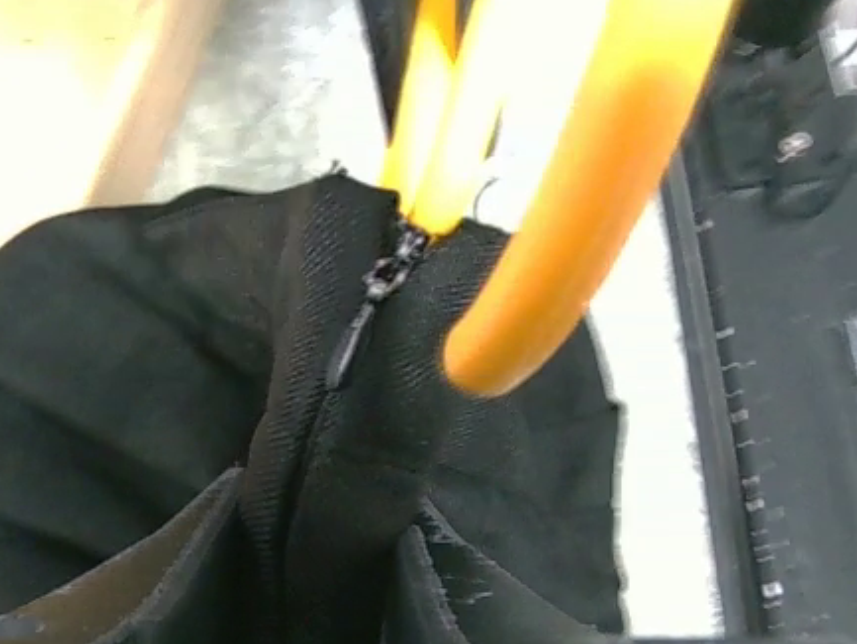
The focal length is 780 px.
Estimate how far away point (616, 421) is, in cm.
35.8
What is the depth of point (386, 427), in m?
0.106
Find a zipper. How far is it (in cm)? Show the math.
Position in the image: (388, 274)
Opposite edges: (327, 389), (414, 226)
Apparent size = √((414 - 327)² + (389 - 226)²) = 185 px
Physical size ≈ 2.5 cm
Distance from the camera = focal length × physical size / apparent size = 780 × 2.5 / 185 = 10.5 cm
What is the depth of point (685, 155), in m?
0.401
